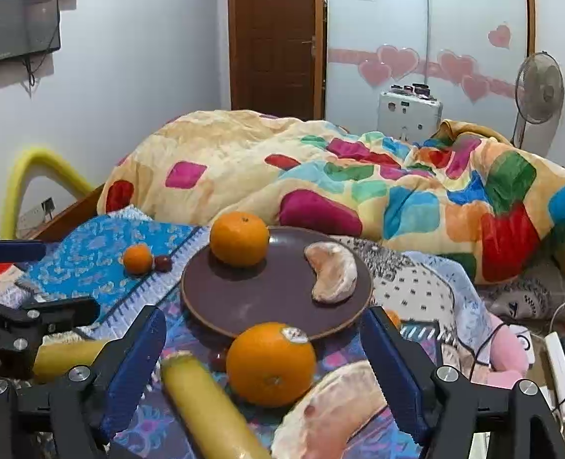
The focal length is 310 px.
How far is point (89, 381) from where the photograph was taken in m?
0.063

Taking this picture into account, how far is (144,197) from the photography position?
28.29 inches

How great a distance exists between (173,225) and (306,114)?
2446mm

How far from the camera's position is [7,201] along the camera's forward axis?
2.932ft

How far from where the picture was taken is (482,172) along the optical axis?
2.142ft

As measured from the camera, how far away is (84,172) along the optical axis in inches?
52.89

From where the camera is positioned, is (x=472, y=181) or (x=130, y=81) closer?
(x=472, y=181)

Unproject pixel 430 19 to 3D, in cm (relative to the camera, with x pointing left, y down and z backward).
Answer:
(-99.2, -135.6, -149.2)

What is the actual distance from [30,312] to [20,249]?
0.104 m

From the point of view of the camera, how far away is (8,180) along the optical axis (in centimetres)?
88.9

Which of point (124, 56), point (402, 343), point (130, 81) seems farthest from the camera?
point (130, 81)

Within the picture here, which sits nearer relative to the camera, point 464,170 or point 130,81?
point 464,170

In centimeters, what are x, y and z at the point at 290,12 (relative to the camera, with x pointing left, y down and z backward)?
(-10.5, -187.0, -219.0)

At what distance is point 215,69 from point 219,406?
2903 millimetres

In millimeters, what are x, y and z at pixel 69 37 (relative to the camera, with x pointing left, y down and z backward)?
(1000, -939, -1002)

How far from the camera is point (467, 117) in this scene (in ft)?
5.644

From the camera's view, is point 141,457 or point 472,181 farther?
point 472,181

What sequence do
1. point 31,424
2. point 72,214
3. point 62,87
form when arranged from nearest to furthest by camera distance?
1. point 31,424
2. point 72,214
3. point 62,87

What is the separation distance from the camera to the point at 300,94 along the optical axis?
8.366 feet

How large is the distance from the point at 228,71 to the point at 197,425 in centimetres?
296.1

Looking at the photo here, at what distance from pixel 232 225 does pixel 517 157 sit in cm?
65.2

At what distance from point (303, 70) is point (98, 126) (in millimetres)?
1782

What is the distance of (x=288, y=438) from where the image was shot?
16.5 centimetres
